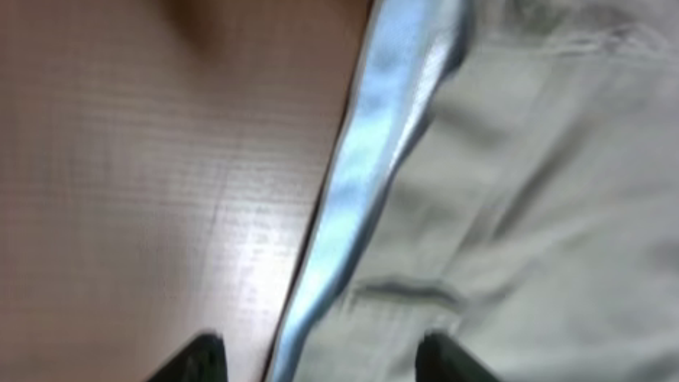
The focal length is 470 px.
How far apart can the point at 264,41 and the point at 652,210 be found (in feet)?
0.573

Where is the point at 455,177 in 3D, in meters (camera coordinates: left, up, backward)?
(-0.043, 0.005, -0.176)

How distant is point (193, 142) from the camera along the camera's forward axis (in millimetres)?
151

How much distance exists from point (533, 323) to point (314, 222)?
0.389 feet

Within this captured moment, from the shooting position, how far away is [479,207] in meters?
0.184

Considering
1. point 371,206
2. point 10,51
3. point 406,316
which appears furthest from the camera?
point 406,316

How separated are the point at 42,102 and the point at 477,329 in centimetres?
19.0

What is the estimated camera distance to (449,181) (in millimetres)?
176

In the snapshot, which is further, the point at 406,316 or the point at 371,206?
the point at 406,316

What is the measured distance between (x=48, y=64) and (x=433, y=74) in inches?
4.65

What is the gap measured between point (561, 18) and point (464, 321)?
0.418 feet

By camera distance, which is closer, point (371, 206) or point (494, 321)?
point (371, 206)

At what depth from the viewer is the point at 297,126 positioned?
155 millimetres

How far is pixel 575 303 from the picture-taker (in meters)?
0.217

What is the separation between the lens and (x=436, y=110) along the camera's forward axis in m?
0.162

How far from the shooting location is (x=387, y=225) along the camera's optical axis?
0.587 ft

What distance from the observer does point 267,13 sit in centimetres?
13.8

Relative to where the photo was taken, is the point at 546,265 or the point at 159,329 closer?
the point at 159,329

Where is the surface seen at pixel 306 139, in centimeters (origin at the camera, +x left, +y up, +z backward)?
(1.1, 1.7, -15.8)

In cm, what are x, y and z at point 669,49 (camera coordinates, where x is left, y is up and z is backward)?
(-11.7, 5.0, -17.0)

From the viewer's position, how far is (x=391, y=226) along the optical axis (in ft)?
0.589

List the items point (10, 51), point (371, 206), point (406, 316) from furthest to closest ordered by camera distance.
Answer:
point (406, 316) → point (371, 206) → point (10, 51)

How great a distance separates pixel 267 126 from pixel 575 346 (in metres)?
0.185
